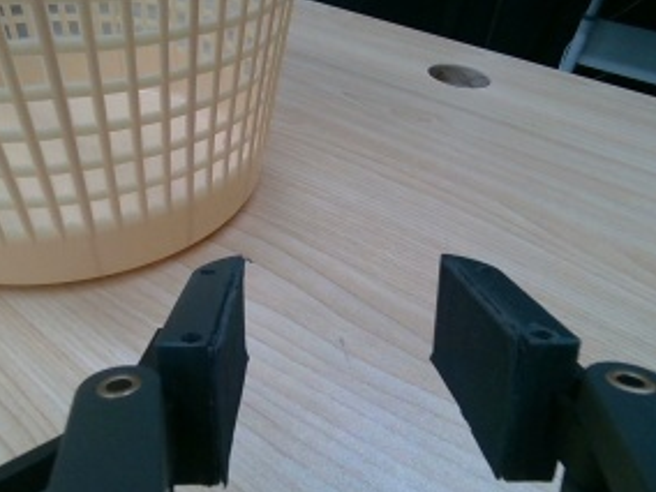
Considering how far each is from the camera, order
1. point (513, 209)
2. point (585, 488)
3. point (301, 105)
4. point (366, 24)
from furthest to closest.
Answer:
point (366, 24) > point (301, 105) > point (513, 209) > point (585, 488)

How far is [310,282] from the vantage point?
0.205 m

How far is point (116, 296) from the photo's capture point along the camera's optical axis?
0.608 feet

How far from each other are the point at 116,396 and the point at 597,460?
6.3 cm

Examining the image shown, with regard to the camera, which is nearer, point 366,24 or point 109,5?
point 109,5

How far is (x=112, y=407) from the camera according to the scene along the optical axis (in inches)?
2.40

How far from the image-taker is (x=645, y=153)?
334 mm

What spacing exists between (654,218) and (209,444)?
11.07 inches

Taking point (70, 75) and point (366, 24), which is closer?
point (70, 75)

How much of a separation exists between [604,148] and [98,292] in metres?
0.312

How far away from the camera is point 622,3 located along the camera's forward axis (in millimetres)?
1768

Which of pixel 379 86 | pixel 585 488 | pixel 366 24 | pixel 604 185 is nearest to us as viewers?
pixel 585 488

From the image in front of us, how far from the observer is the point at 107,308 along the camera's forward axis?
0.593 ft

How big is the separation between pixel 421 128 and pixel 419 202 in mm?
84

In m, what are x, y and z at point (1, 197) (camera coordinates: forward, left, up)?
(0.151, 0.103, 0.015)

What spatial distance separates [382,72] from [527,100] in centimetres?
10.9

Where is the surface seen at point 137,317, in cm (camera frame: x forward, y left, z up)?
(17.9, 7.0, -2.6)

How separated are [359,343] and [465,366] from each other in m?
0.095

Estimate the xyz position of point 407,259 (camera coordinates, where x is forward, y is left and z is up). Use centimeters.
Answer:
(22.4, -3.5, -0.6)

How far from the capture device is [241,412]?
0.156 meters

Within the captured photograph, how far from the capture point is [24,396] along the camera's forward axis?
149 millimetres

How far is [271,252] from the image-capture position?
8.49 inches

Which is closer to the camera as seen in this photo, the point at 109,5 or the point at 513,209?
the point at 109,5
